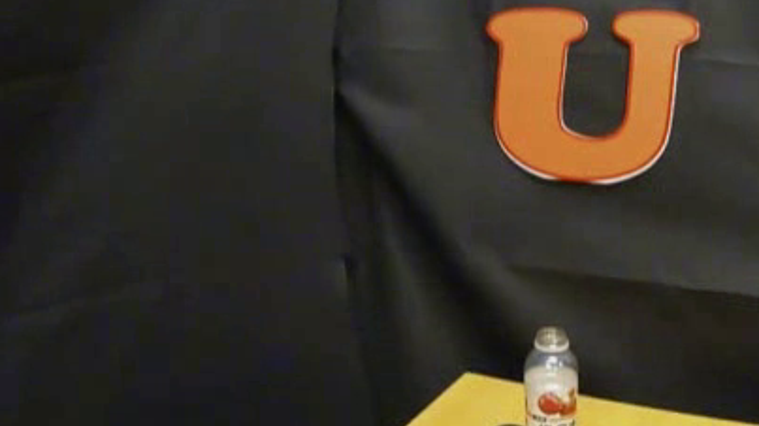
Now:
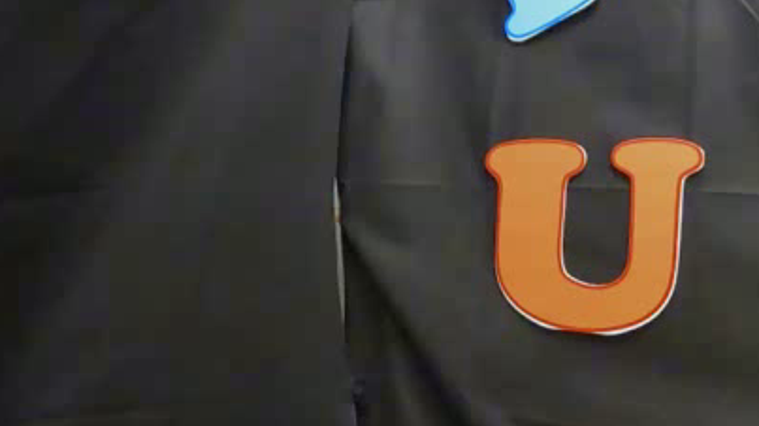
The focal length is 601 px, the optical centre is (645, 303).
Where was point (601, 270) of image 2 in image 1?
[598, 125]
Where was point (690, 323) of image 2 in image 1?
[679, 173]
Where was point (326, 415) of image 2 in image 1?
[316, 275]
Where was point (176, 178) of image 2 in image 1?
[183, 44]
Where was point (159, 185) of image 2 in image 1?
[166, 51]
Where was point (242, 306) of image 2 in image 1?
[241, 169]
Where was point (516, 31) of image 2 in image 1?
out of view
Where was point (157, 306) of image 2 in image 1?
[159, 171]
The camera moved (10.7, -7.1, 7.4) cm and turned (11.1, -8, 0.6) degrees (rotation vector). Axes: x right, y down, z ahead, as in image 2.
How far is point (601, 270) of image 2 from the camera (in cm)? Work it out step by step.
Match in image 1: (598, 125)
Lens distortion: too large to triangulate
Depth ≈ 81.1 cm
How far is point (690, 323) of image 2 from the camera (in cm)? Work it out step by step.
Match in image 1: (679, 173)
Lens distortion: too large to triangulate
Depth ≈ 78.3 cm
